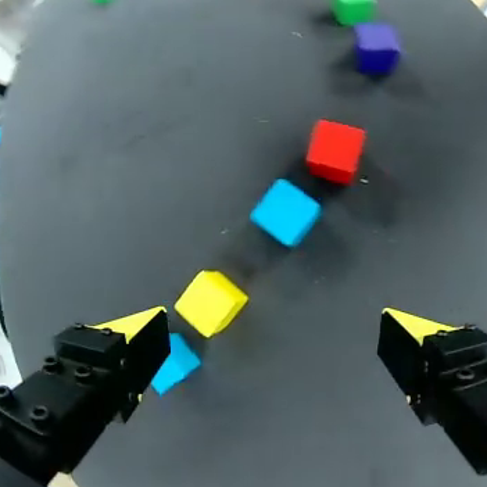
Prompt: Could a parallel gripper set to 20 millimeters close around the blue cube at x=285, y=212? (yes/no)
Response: No

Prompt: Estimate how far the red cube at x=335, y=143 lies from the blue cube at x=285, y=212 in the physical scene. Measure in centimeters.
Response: 5.3 centimeters

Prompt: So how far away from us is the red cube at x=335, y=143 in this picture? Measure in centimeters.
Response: 17.4 centimeters

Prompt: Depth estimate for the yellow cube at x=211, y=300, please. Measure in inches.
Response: 6.6 inches

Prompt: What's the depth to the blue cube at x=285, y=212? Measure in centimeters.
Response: 17.0 centimeters

